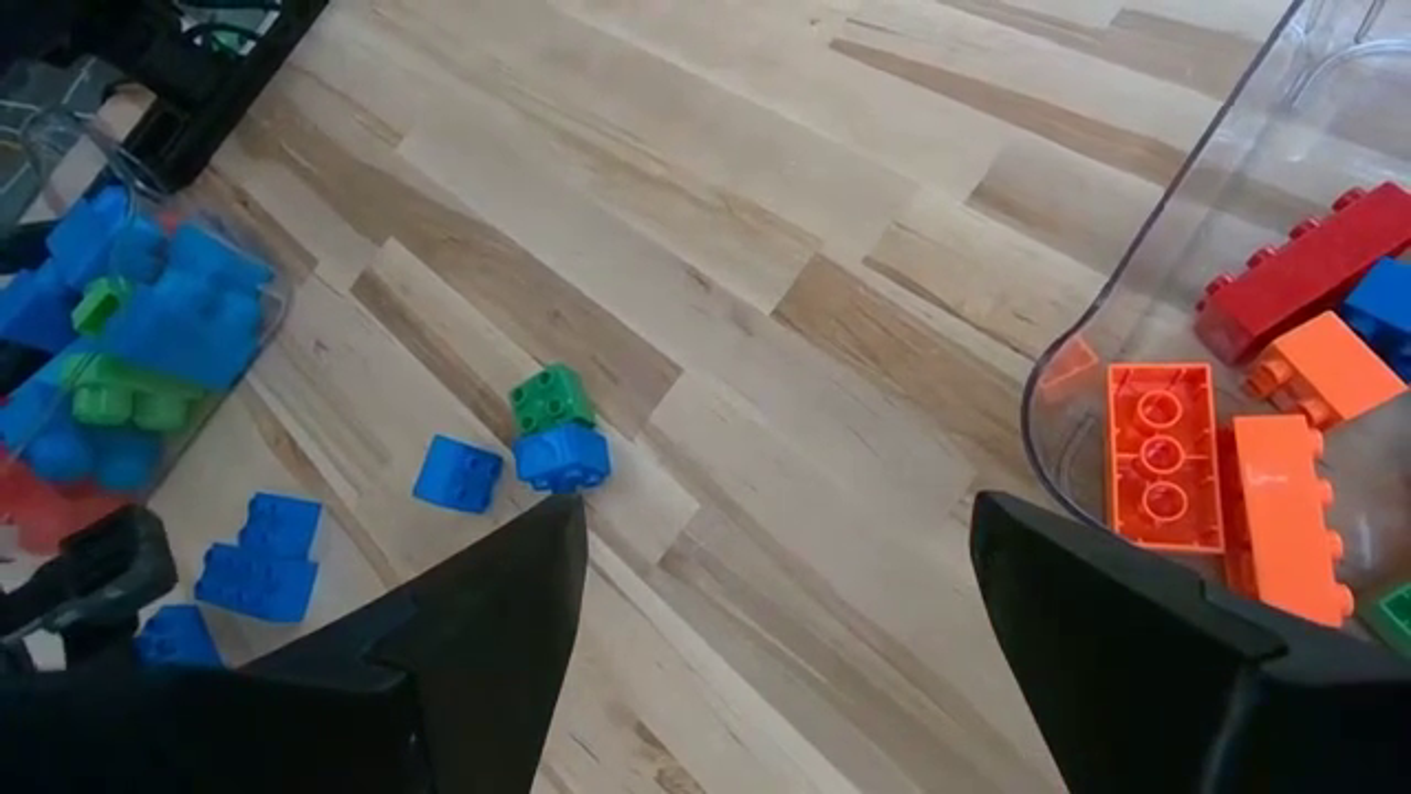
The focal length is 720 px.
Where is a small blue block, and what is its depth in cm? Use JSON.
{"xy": [457, 477], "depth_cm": 34.7}
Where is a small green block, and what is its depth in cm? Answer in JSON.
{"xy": [552, 400], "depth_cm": 34.6}
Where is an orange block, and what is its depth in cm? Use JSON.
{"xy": [1319, 373], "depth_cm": 22.8}
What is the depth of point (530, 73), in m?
0.451
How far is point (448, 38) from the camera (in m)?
0.491
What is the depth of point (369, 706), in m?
0.052
